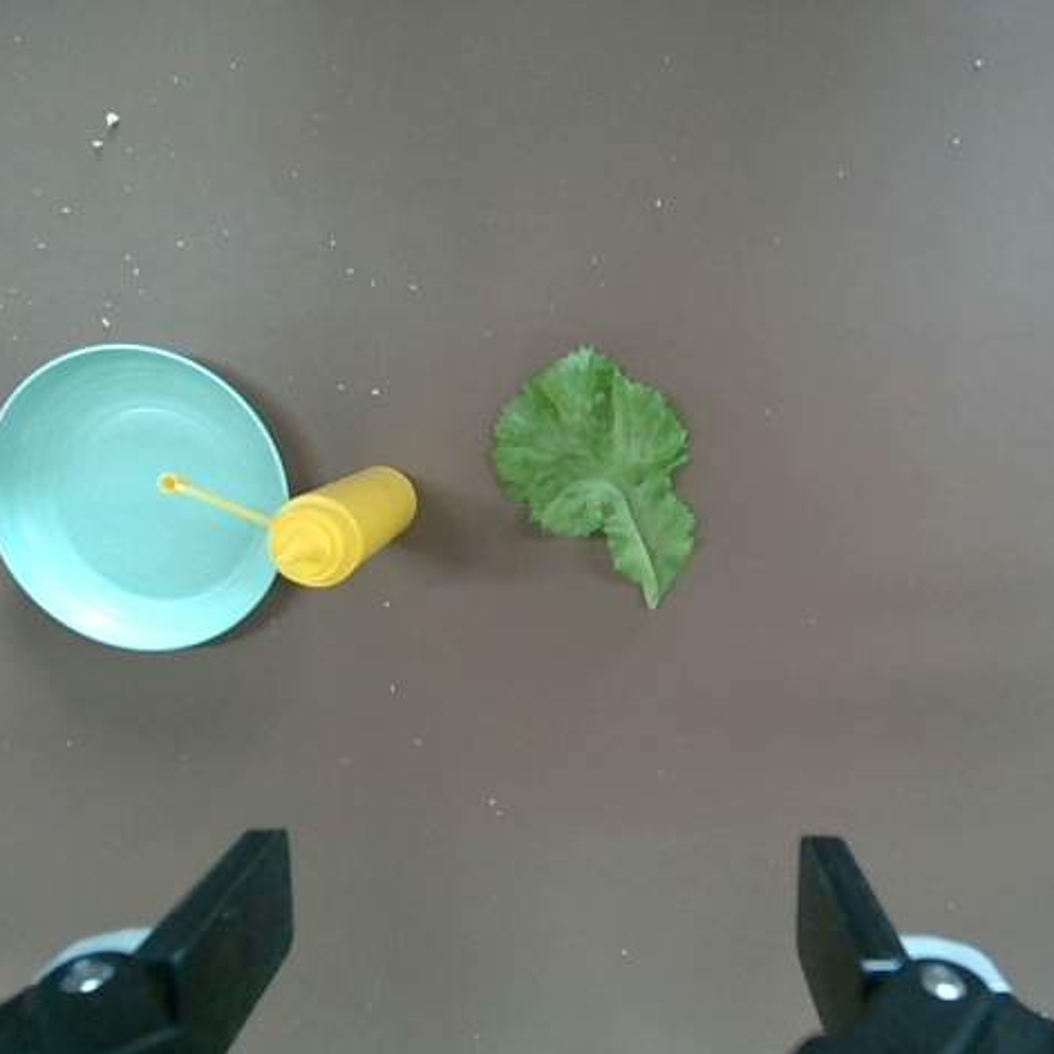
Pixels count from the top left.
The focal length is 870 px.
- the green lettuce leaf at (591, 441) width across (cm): 14
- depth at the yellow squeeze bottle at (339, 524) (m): 0.43
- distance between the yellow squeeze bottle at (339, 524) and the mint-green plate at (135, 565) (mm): 239
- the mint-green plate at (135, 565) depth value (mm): 579
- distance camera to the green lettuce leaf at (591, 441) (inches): 22
